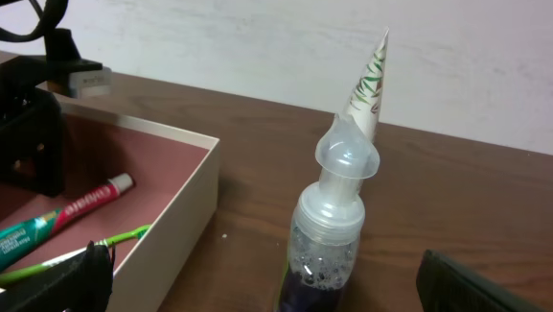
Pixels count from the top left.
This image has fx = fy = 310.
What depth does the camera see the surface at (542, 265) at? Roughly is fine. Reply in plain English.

The depth is 35 centimetres.

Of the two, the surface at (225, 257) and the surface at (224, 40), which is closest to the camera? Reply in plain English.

The surface at (225, 257).

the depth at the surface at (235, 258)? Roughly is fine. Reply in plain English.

Its depth is about 30 centimetres.

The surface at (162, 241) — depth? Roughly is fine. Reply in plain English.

It's roughly 22 centimetres from the lens.

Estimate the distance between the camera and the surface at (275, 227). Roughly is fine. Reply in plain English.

Somewhere near 34 centimetres.

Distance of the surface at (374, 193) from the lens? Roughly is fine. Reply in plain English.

Around 42 centimetres.

